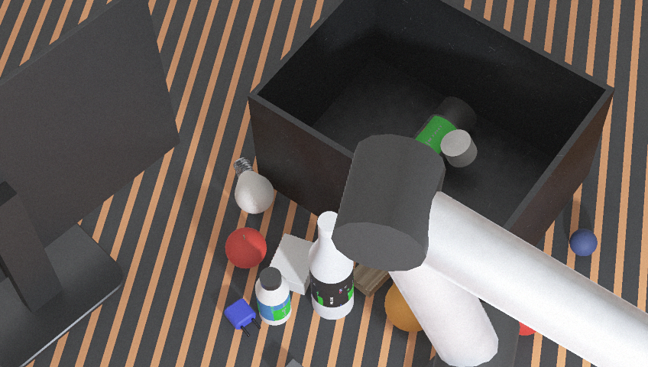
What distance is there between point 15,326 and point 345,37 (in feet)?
2.090

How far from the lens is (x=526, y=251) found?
4.072 ft

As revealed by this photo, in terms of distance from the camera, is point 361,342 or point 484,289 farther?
point 361,342

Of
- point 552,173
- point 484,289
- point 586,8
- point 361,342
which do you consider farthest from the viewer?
point 586,8

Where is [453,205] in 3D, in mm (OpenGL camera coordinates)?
(133, -22, -1235)

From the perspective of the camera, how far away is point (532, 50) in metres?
1.673

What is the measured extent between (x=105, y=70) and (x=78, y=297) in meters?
0.376

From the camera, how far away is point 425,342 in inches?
66.41

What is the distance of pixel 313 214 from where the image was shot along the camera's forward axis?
70.78 inches

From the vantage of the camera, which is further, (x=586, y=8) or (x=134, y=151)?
(x=586, y=8)

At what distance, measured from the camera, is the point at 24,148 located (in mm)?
1499

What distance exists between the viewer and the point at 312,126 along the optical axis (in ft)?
6.154

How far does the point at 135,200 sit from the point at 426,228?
2.367 feet

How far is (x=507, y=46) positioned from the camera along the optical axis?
1702 mm

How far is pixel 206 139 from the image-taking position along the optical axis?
187.2 centimetres

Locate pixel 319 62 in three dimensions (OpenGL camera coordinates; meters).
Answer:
(-0.006, 0.178, -1.770)

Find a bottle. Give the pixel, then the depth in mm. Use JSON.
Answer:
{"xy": [273, 297], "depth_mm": 1637}

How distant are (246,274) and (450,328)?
44.5 cm
